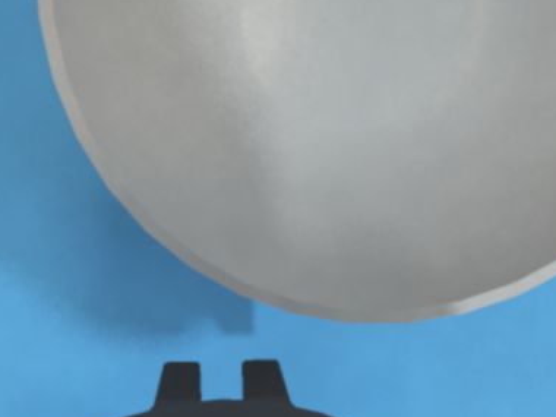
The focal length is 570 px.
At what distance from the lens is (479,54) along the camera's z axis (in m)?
0.161

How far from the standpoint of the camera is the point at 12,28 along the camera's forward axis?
0.505ft

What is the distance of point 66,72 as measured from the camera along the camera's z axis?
0.382ft

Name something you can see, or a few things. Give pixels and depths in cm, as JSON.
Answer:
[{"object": "bowl", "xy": [388, 57], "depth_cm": 16.0}]

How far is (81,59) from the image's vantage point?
4.81 inches

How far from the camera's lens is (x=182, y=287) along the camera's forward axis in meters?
0.166

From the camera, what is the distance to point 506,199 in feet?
0.485

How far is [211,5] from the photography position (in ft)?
0.504

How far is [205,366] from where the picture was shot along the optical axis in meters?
0.170
